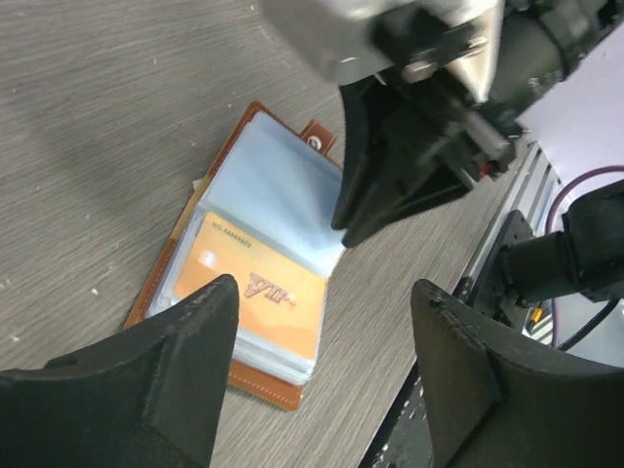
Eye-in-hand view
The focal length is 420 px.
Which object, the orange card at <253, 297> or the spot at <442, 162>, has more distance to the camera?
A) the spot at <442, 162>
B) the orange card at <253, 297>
B
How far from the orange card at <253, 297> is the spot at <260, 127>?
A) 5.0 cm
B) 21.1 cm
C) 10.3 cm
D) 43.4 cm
C
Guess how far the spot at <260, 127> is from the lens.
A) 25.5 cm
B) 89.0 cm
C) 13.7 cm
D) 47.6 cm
A
